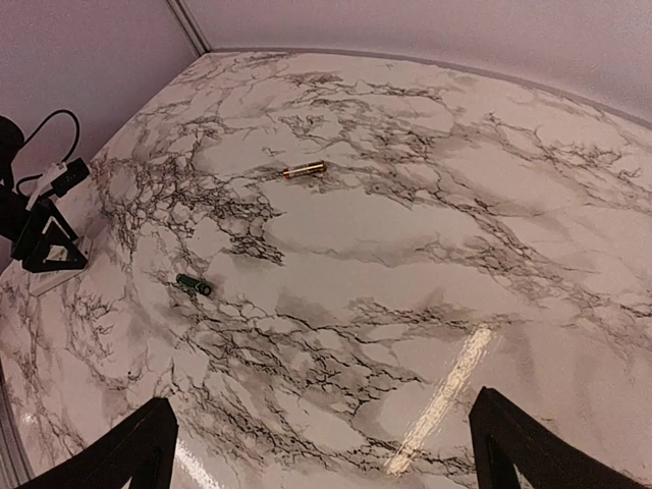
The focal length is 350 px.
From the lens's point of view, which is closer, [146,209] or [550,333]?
[550,333]

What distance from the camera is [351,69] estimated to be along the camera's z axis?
1.465 ft

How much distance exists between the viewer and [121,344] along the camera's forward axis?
1.023ft

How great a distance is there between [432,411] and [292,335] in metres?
0.118

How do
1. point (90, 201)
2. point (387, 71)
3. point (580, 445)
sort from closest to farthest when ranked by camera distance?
1. point (580, 445)
2. point (387, 71)
3. point (90, 201)

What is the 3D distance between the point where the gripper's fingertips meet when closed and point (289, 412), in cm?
15.5

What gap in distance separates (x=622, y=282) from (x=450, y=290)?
14.2 cm

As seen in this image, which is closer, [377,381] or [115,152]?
[377,381]

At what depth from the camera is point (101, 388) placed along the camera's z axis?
29.0cm

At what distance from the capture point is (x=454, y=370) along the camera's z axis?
0.695 ft

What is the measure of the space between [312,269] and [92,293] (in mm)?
289

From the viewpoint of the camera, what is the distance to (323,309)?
268 mm

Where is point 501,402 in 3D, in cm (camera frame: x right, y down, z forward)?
(5.0, 4.4, 8.0)

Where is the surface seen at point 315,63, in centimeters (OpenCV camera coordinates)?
(-0.4, -27.2, 48.8)

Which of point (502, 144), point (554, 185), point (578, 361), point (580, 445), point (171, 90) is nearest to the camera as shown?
point (580, 445)

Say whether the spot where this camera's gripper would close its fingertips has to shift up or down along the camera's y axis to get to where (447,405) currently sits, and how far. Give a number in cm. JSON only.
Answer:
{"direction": "down", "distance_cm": 5.5}

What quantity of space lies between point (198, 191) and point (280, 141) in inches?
4.52

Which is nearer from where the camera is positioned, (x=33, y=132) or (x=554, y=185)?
(x=554, y=185)

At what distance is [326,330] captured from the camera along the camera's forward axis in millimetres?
258

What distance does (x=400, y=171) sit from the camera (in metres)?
0.318

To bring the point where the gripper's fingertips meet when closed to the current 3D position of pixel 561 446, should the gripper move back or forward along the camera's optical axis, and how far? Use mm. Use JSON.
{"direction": "back", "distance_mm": 37}

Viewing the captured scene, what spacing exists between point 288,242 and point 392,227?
0.305ft

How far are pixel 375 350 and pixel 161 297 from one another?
0.219 metres

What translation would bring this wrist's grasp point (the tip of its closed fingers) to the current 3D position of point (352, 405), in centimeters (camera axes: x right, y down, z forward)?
(2.2, 6.0, 12.7)

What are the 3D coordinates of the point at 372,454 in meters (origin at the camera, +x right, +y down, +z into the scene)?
(0.035, 0.138, 0.198)

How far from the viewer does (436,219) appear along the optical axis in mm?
279

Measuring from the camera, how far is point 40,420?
0.290m
